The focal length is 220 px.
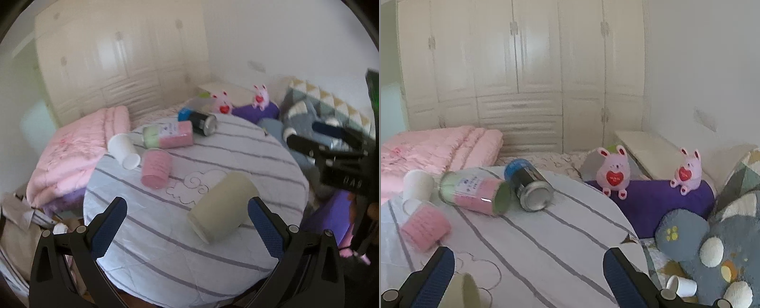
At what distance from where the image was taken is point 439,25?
155.5 cm

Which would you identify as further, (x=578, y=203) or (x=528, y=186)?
(x=578, y=203)

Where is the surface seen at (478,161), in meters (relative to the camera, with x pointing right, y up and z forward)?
(-0.501, -0.036, 1.144)

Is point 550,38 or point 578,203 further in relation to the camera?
point 550,38

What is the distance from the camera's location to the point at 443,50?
1.662 m

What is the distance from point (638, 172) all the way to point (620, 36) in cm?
134.9

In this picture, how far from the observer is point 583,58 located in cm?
187.0

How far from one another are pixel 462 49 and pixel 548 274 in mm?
2053

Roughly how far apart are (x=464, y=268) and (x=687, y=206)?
74.0cm

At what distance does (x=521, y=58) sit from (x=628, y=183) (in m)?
1.561

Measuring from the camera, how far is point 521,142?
6.808ft

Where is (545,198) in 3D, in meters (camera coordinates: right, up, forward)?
(-0.044, -0.078, 0.386)

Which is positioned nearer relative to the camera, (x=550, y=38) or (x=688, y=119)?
(x=688, y=119)

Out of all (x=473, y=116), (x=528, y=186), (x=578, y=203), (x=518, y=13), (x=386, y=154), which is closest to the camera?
(x=528, y=186)

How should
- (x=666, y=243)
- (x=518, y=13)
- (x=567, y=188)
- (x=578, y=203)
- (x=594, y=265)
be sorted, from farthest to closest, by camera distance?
(x=518, y=13) > (x=666, y=243) > (x=567, y=188) > (x=578, y=203) > (x=594, y=265)

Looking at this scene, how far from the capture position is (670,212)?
705 millimetres

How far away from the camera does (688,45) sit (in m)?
1.208

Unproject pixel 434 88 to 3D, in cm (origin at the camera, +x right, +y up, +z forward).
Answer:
(-125.9, 69.5, 178.0)

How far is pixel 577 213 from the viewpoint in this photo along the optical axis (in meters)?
0.388

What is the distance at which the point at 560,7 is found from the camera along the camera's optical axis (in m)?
1.659

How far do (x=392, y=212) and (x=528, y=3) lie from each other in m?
1.943

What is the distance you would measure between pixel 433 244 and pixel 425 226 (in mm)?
43

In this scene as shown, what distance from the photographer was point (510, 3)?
1592 millimetres
